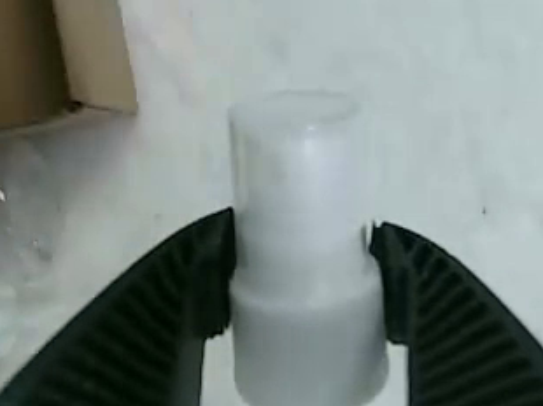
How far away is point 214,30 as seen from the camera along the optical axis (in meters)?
0.25

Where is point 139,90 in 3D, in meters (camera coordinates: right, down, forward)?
(-0.042, -0.036, 0.255)

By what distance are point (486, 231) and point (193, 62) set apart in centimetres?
10.8

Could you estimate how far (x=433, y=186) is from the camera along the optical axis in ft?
0.81

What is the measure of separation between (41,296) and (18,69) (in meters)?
0.07

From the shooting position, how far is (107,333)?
0.10m

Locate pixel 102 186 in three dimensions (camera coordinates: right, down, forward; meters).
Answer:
(-0.054, -0.006, 0.259)

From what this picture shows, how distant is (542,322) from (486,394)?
166 millimetres

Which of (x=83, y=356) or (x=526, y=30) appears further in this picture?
(x=526, y=30)

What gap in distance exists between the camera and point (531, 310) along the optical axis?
249 mm

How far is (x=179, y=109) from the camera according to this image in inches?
10.00

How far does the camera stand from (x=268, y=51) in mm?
250

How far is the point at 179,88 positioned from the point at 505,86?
0.10m

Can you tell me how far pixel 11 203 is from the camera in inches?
10.30

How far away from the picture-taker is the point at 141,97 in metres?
0.26

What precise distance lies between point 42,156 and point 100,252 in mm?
36

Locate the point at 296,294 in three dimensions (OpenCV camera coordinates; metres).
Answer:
(0.004, 0.014, 0.121)

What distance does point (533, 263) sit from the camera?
0.813 ft

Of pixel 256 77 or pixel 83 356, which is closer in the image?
pixel 83 356

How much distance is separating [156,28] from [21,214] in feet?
0.24

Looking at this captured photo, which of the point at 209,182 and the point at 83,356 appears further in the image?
the point at 209,182
